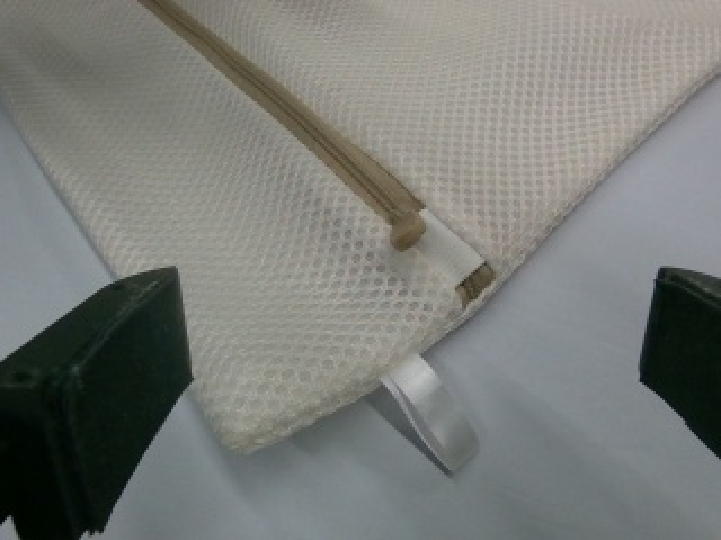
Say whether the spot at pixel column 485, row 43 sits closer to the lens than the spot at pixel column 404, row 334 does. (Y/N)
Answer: N.
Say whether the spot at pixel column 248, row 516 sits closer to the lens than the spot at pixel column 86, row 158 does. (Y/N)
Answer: Y.
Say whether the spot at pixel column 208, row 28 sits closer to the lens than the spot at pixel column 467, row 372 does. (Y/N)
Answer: N.
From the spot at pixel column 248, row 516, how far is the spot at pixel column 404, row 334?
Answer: 5.8 cm.
